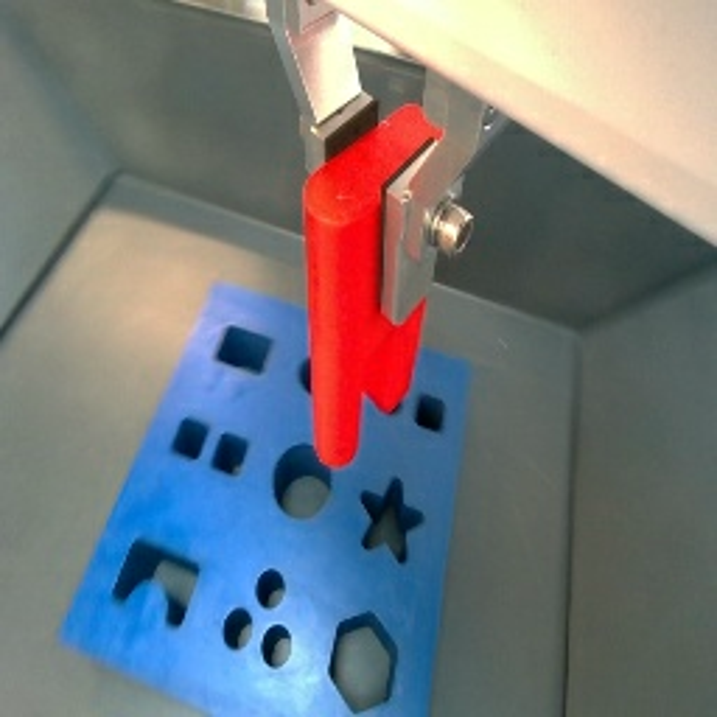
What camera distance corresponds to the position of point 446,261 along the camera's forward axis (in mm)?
442

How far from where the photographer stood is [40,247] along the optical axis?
45.1 cm

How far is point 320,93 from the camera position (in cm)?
12.1

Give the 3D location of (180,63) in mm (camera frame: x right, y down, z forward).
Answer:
(-159, -207, 405)

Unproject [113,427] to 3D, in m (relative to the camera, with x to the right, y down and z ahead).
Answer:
(-0.208, 0.045, 0.382)

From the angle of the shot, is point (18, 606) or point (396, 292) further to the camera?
point (18, 606)

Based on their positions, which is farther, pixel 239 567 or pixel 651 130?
pixel 239 567

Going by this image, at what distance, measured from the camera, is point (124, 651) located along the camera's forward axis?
26.6 cm

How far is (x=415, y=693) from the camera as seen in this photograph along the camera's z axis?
0.262 metres

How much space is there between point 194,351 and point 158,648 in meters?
0.164

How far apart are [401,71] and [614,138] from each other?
0.347 m

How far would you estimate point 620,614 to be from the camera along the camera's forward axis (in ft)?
0.967

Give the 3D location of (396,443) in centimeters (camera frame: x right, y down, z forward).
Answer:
(3.4, 4.8, 32.8)

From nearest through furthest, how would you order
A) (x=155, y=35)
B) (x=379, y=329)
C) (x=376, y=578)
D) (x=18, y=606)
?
(x=379, y=329)
(x=376, y=578)
(x=18, y=606)
(x=155, y=35)

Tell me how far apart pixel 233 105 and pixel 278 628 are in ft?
1.141

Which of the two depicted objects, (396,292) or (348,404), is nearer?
(396,292)

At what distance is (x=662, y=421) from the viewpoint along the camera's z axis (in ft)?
1.081

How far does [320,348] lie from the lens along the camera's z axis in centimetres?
14.3

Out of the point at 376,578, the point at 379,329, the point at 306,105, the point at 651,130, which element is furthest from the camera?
the point at 376,578

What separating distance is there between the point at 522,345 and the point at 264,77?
0.308m

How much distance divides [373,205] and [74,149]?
49.7 centimetres

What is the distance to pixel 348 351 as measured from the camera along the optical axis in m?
0.142

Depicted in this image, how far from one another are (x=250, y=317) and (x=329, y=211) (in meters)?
0.268
